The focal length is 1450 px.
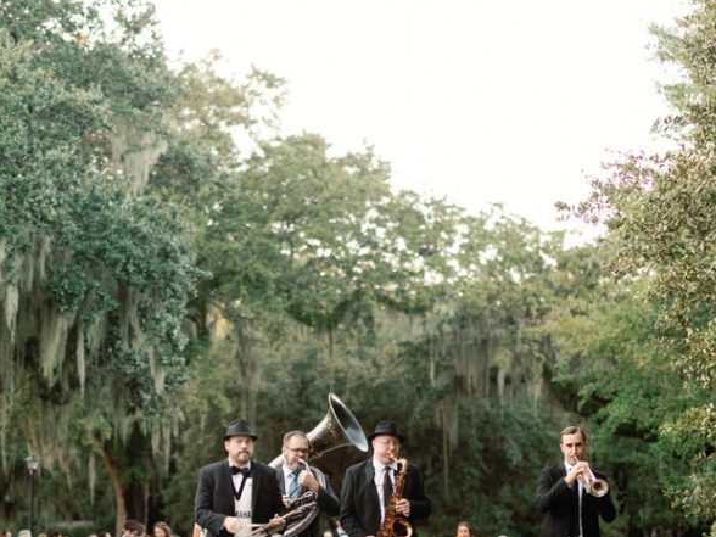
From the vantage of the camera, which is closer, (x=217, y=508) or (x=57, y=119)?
(x=217, y=508)

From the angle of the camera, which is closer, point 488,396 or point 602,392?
point 602,392

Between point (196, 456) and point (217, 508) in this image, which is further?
point (196, 456)

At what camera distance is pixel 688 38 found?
60.1ft

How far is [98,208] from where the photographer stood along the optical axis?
914 inches

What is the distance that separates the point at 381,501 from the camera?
11021 mm

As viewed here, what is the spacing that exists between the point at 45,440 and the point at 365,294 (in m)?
8.46

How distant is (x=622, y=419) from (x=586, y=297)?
16.7 feet

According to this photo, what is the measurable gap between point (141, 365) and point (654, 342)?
917cm

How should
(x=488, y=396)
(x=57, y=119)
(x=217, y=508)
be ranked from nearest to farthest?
(x=217, y=508) → (x=57, y=119) → (x=488, y=396)

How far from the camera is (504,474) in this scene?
42469 mm

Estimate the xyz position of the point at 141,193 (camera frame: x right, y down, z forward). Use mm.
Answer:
(-4106, -1434, 27484)

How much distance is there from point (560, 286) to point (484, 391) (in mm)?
3522

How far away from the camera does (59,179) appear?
74.0ft

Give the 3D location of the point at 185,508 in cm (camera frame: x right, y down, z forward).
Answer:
(-529, 737, 4414)

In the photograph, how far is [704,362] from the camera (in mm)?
12583

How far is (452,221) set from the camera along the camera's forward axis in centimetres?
3612

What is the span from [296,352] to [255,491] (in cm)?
3217

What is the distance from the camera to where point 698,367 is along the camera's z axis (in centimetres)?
1289

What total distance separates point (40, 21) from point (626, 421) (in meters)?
16.2

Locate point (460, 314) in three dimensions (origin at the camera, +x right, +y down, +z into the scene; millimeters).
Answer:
(2626, 1186, 37129)

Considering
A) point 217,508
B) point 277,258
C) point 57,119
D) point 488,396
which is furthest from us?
point 488,396

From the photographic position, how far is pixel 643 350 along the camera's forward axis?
95.5ft
